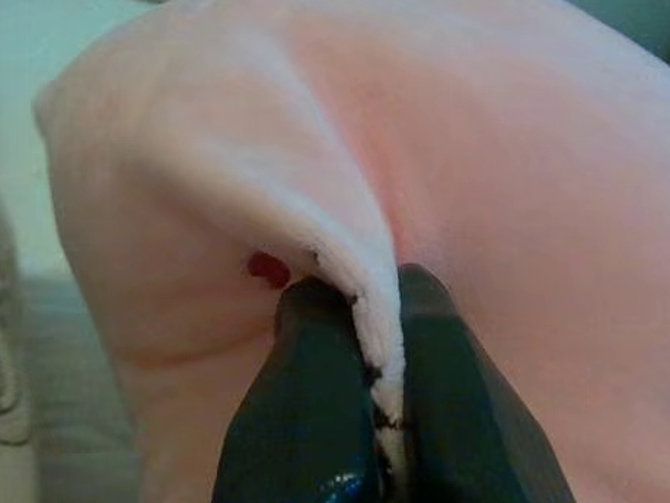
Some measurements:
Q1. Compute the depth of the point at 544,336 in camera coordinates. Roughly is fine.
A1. 4 in

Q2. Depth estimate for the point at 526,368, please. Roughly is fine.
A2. 4 in

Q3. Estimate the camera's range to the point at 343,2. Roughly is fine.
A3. 5 in

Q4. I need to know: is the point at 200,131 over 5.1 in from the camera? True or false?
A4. false

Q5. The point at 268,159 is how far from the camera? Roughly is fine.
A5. 4 in

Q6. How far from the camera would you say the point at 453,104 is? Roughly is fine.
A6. 4 in

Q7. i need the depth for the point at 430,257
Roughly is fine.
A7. 4 in

